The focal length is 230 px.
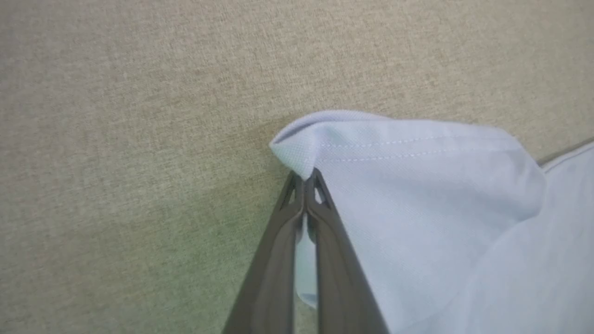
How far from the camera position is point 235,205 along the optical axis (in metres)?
0.099

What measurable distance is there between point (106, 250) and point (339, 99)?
123 mm

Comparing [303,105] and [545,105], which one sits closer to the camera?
[303,105]

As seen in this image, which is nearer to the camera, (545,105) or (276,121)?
(276,121)

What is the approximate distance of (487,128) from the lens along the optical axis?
5.07 inches

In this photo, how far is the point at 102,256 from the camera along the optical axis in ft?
0.294

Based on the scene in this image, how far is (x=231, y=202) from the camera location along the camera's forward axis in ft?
0.325

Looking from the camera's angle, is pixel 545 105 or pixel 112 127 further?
pixel 545 105

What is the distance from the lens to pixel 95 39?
0.312 feet

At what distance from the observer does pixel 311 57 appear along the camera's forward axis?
114mm

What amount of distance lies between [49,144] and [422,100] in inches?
6.89

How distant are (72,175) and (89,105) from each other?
2.9 cm

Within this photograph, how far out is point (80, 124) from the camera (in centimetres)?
9.0

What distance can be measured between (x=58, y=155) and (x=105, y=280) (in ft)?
0.179

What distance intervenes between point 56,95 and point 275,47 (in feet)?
0.315

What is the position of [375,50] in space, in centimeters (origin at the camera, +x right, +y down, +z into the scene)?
(4.3, -5.8, 12.1)

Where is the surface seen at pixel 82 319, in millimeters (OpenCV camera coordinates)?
(-87, 66, 88)

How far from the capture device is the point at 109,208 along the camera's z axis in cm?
9.1

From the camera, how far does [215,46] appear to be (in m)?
0.106

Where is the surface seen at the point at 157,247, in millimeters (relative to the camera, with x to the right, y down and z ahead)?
(-57, 37, 93)

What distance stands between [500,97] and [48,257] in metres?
0.241
